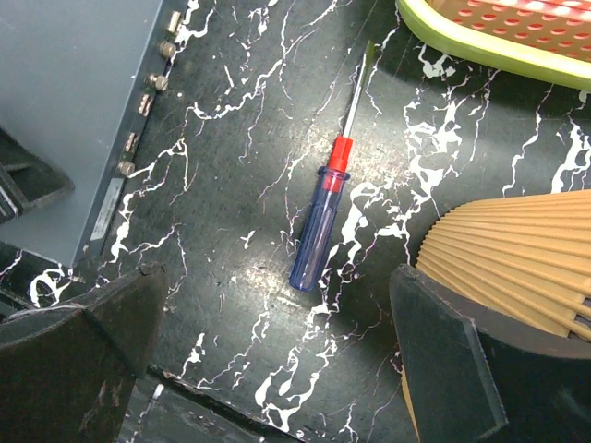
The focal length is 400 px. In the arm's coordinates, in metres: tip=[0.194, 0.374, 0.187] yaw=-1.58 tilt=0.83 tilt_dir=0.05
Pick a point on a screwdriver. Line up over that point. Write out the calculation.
Screwdriver: pixel (319, 221)
Where the gripper would land: (296, 237)
Gap right in the image ≈ 0.017 m
Gap up in the image ≈ 0.012 m
Image right, in the arm's axes = (cos(yaw), sin(yaw)) = (cos(-1.58), sin(-1.58)) = (-0.009, -1.000)
Image up, in the arm's axes = (-sin(yaw), cos(yaw)) = (1.000, -0.009)
Move = gap right × image right + gap up × image up = 0.017 × (-0.009, -1.000) + 0.012 × (1.000, -0.009) = (0.012, -0.017) m
Goal = tip + move = (0.194, 0.374) + (0.012, -0.017) = (0.206, 0.357) m
Length of the move = √(0.012² + (-0.017)²) = 0.021 m
Lined up already (within 0.02 m)? 0.021 ≥ 0.02, so no
